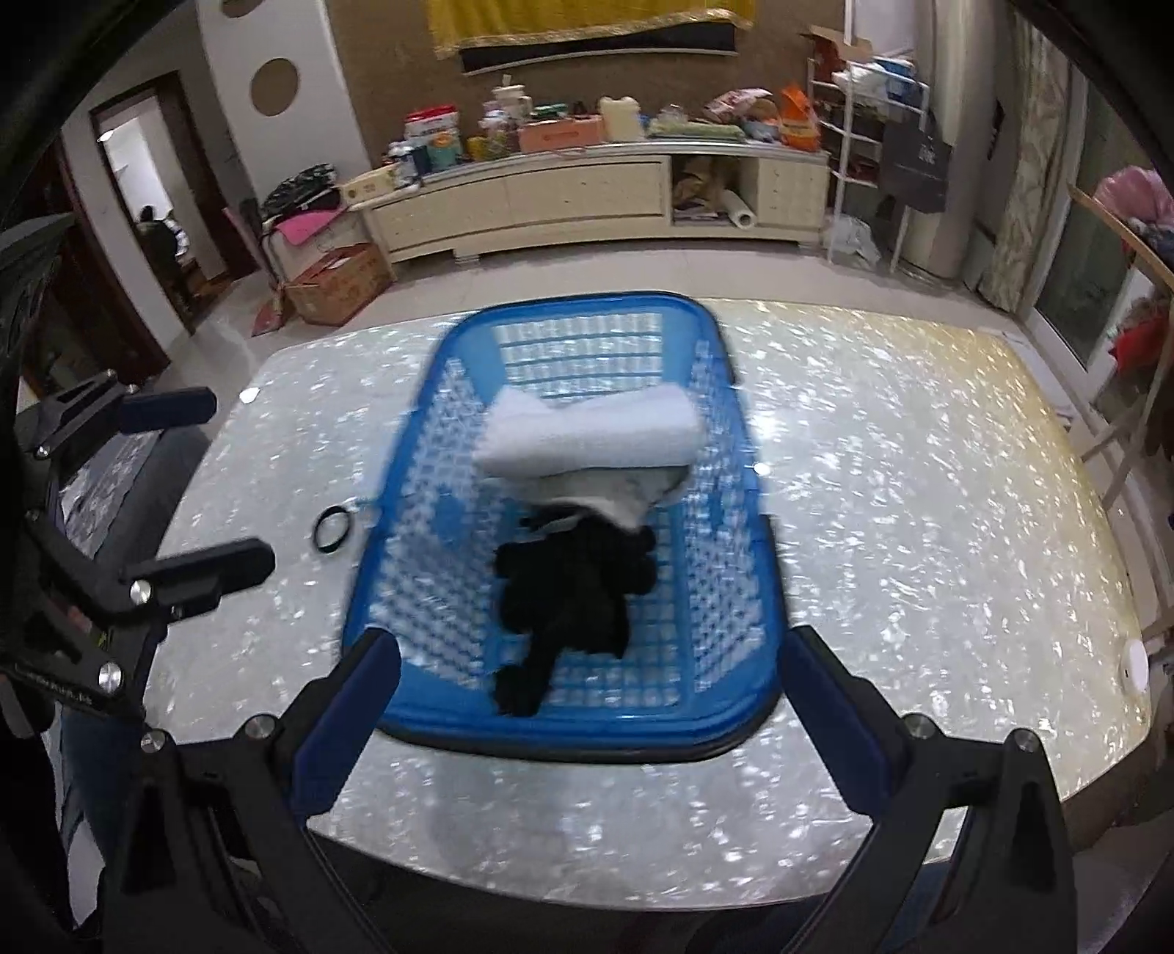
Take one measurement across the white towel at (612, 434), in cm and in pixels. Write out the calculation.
True size ≈ 12.9 cm
Endpoints: (479, 436), (705, 433)
Size in the image = √((705 − 479)² + (436 − 433)²) = 226 px
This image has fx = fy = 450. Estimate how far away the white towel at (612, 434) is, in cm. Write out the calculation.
Depth = focal length × true size ÷ size in the image = 450 × 12.9 ÷ 226 = 25.7 cm
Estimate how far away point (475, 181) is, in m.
1.248
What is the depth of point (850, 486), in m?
0.331
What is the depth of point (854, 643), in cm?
26.1
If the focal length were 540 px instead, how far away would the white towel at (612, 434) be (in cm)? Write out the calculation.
Depth = focal length × true size ÷ size in the image = 540 × 12.9 ÷ 226 = 30.8 cm
